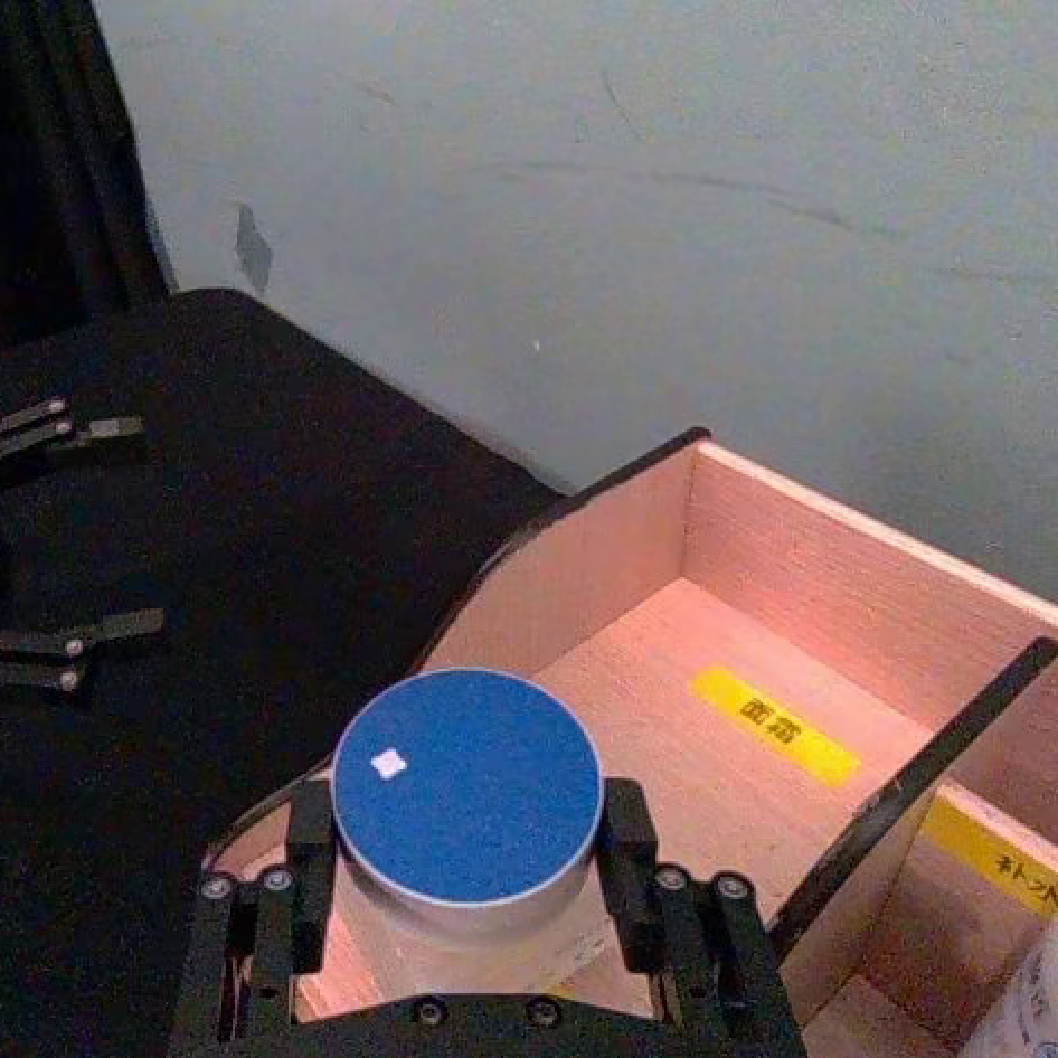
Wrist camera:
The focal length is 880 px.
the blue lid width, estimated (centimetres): 4.5
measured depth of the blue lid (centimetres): 15.1
